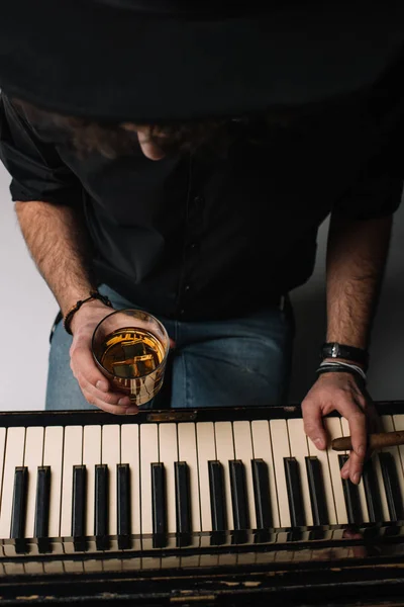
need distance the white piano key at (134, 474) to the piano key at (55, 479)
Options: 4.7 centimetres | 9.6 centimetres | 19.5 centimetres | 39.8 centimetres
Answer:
9.6 centimetres
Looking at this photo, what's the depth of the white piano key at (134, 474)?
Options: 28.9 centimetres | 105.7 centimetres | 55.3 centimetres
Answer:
105.7 centimetres
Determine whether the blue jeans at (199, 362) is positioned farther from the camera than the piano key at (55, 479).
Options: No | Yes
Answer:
Yes
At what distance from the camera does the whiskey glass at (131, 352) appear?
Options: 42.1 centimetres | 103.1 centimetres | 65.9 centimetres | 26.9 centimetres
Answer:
103.1 centimetres
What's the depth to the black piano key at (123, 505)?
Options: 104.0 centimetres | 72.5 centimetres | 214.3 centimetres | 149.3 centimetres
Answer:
104.0 centimetres
